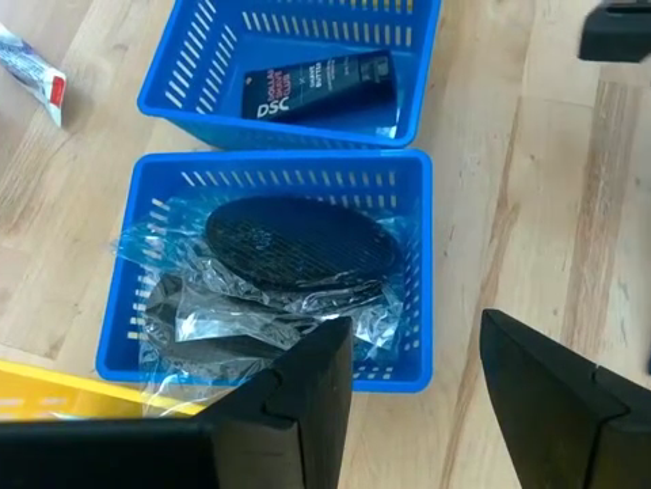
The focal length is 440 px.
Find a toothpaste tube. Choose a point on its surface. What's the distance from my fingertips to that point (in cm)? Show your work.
Where the fingertips would meet: at (414, 326), depth ≈ 11.0 cm
Toothpaste tube: at (40, 76), depth ≈ 29.0 cm
Forward = object depth − fingertip depth = 29.0 − 11.0 = 18.0 cm
Right of the fingertips ≈ -23.3 cm
Down from the fingertips ≈ -13.4 cm
Straight-line distance = √(forward² + right² + down²) = √(18.0² + (-23.3)² + (-13.4)²) = 32.3 cm
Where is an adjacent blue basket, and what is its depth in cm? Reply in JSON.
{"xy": [229, 38], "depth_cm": 29.7}
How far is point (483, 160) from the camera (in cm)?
27.1
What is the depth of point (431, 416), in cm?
23.3
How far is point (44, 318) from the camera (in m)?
0.267
